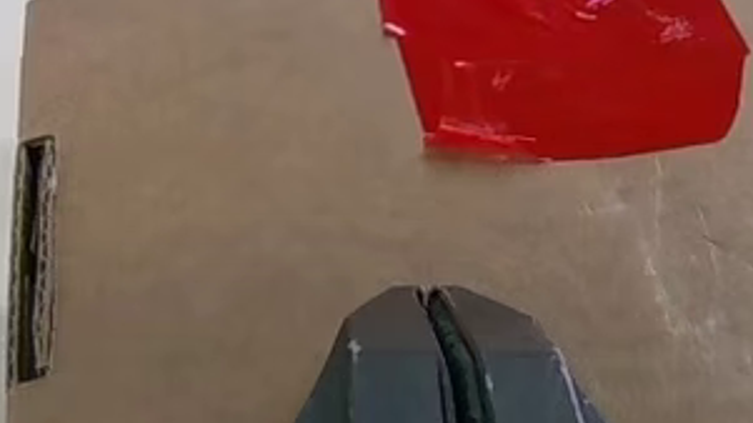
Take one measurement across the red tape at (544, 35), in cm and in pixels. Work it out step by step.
True span: about 4.1 cm
Edge pixels: (405, 63), (721, 0)
Span in pixels = sqrt((721 - 405)^2 + (63 - 0)^2) = 322 px
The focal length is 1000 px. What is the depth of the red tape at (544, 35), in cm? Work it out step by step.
Depth = focal length * true span / span in pixels = 1000 * 4.1 / 322 = 12.7 cm
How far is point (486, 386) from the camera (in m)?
0.073
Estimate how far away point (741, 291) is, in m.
0.100
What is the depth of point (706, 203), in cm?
10.7
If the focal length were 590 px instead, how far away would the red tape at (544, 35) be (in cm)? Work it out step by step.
Depth = focal length * true span / span in pixels = 590 * 4.1 / 322 = 7.5 cm
